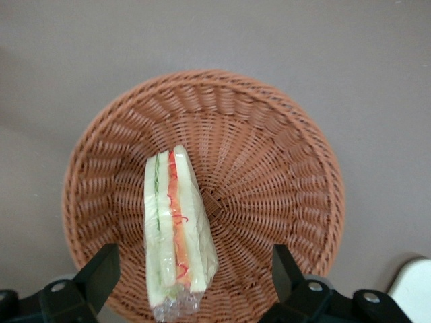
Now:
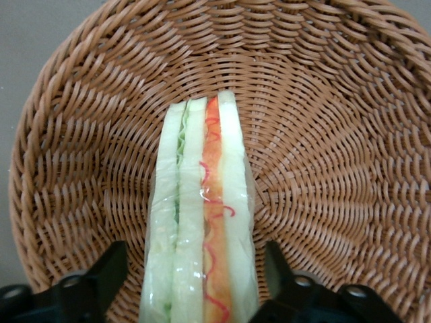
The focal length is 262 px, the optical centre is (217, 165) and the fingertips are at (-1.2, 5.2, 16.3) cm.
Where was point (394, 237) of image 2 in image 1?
[307, 213]
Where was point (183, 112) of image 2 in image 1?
[155, 163]
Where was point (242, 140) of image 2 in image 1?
[190, 176]
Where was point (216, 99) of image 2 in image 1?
[173, 152]
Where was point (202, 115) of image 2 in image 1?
[166, 164]
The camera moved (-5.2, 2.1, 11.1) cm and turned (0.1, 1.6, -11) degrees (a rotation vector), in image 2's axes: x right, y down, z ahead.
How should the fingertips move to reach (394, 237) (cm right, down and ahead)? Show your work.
In image 1: (307, 213)
Lens distortion: small
Without the rotation = (307, 213) rotated by (-0.1, -1.6, 11) degrees = (288, 229)
Disparity in x = 288 − 394 = -106 px
Pixels from centre = 288 − 217 = 71 px
Depth = (focal length × move right − pixels from centre × move ahead) / disparity = (262 × (-5.2) − 71 × 11.1) / (-106) = (-1362.4 − 788.1) / (-106) = -2150.5 / (-106) = 20.3 cm
Right of the camera = (x − centre x) × depth / focal length = (394 − 217) × 20.3 / 262 = 13.7 cm
Down from the camera = (y − centre y) × depth / focal length = (237 − 165) × 20.3 / 262 = 5.6 cm
Offset = (right, down, depth) − fingertips = (13.7, 5.6, 20.3) − (-1.2, 5.2, 16.3) = (14.9, 0.4, 4.0) cm
If I closed now, would that point be between the fingertips? no
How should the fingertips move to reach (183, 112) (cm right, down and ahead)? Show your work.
In image 1: (155, 163)
Lens distortion: small
Without the rotation = (155, 163) rotated by (-0.1, -1.6, 11) degrees = (149, 151)
Disparity in y = 151 − 112 = 39 px
Pixels from centre = 151 − 165 = -14 px
Depth = (focal length × move down − pixels from centre × move ahead) / disparity = (262 × 2.1 − (-14) × 11.1) / 39 = (550.2 − (-155.4)) / 39 = 705.6 / 39 = 18.1 cm
Right of the camera = (x − centre x) × depth / focal length = (183 − 217) × 18.1 / 262 = -2.3 cm
Down from the camera = (y − centre y) × depth / focal length = (112 − 165) × 18.1 / 262 = -3.7 cm
Offset = (right, down, depth) − fingertips = (-2.3, -3.7, 18.1) − (-1.2, 5.2, 16.3) = (-1.1, -8.9, 1.8) cm
If I closed now, would that point be between the fingertips? no
